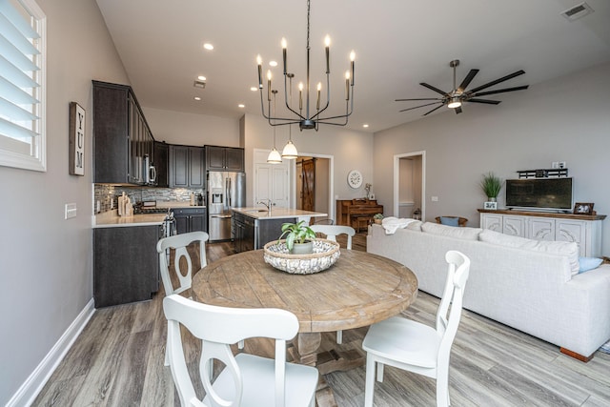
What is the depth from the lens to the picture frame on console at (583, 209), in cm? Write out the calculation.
Edges: (573, 209), (594, 209)
Real span parallel to the image plane ≈ 31.3 cm
Apparent span = 594 - 573 = 21 px
Focal length ≈ 260 px
Distance from the camera = focal length × real span / apparent span = 260 × 31.3 / 21 = 387.5 cm
